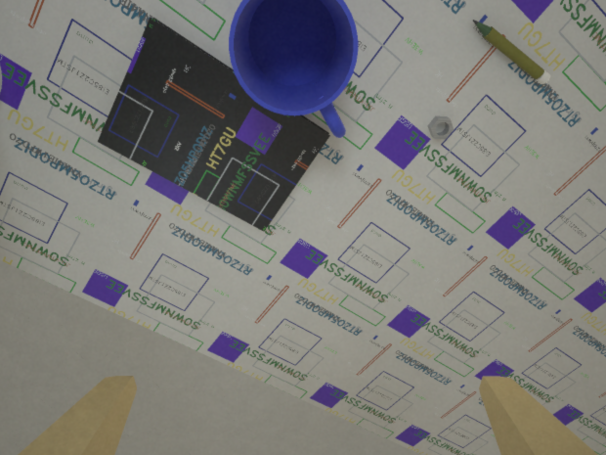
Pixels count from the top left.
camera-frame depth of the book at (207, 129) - 37 cm
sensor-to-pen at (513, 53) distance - 34 cm
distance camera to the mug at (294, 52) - 34 cm
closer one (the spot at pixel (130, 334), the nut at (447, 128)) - the nut at (447, 128)
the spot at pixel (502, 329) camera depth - 51 cm
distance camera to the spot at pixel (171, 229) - 43 cm
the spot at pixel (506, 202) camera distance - 42 cm
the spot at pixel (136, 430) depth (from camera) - 200 cm
